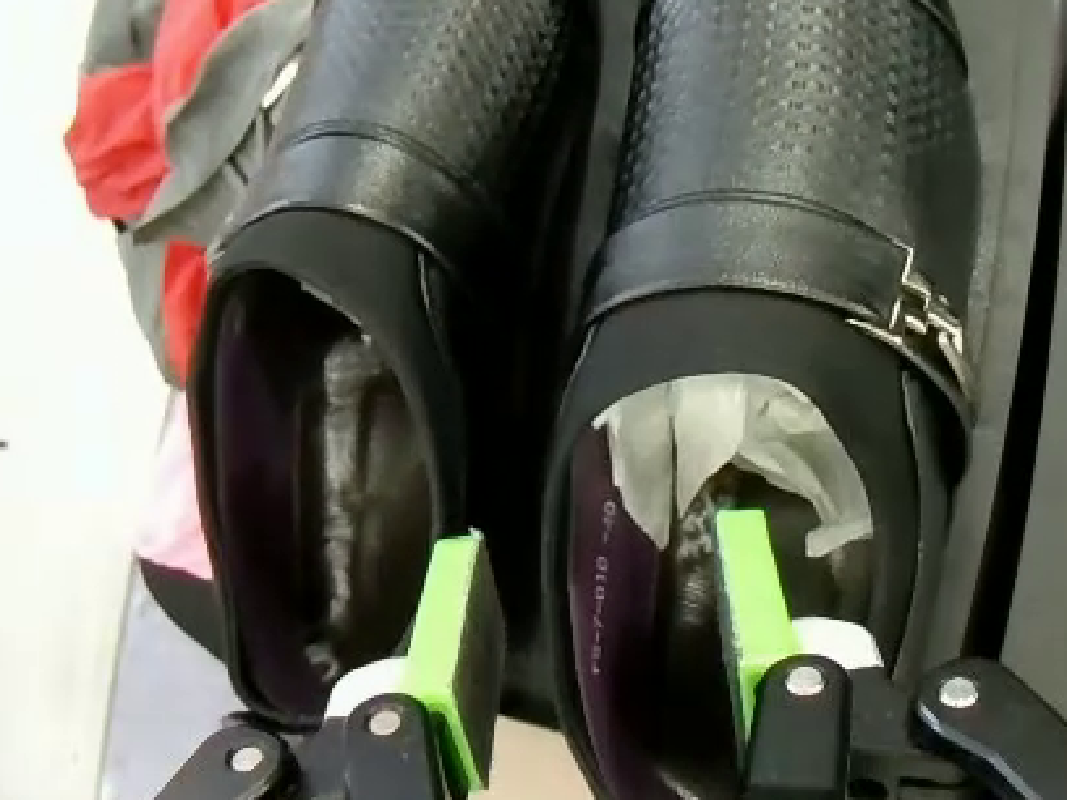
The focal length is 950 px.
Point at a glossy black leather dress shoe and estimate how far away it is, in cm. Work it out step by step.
Location: (796, 207)
Endpoints: (586, 294), (963, 369)
Apparent size = √((963 − 586)² + (369 − 294)²) = 384 px
True size ≈ 7.5 cm
Depth = focal length × true size ÷ apparent size = 950 × 7.5 ÷ 384 = 18.6 cm
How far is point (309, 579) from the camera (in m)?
0.23
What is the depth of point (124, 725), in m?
1.33
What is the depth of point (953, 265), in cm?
20.1
